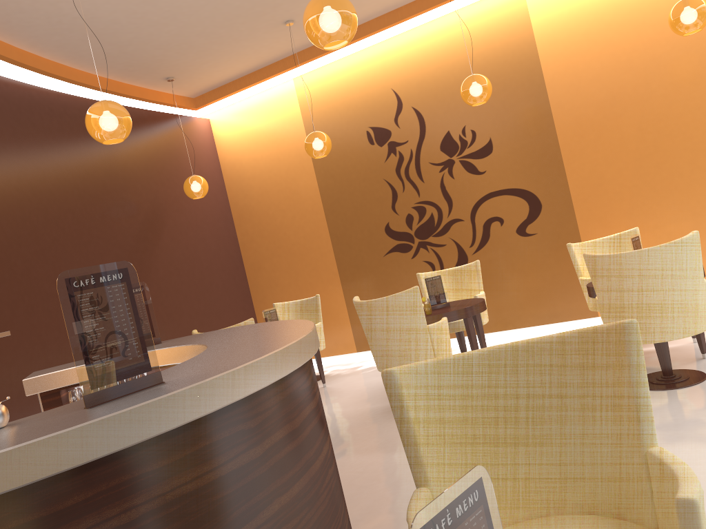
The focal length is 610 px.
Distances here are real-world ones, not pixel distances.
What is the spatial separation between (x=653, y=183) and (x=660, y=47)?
1.37 meters

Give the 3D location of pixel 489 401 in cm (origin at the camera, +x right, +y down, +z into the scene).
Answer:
(42, 42, 189)

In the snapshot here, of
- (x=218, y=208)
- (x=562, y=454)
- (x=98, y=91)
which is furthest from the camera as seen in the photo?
(x=218, y=208)

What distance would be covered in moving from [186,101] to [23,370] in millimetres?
4386

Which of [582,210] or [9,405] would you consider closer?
[9,405]

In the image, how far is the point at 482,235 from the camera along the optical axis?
7244mm

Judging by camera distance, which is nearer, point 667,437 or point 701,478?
point 701,478

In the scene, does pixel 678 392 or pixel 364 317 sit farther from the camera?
pixel 364 317

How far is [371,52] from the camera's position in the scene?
762 centimetres

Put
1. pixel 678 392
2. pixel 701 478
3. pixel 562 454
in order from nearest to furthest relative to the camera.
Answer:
pixel 562 454 < pixel 701 478 < pixel 678 392

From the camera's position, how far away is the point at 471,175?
7220mm

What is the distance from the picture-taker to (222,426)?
6.27 ft

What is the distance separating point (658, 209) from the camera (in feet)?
20.9

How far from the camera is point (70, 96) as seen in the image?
6681 millimetres

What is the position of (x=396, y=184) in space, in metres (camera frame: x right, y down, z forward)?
(0.54, -1.01, 7.68)

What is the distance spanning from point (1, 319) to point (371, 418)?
3.21 m

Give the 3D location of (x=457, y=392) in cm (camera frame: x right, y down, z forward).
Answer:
(32, 39, 188)

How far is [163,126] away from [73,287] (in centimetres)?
668

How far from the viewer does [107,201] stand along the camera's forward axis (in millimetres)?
6862

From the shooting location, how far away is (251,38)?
22.5 feet

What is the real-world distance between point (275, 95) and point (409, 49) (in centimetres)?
200

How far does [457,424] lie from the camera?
1.86 meters

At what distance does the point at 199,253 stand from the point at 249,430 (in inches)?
252
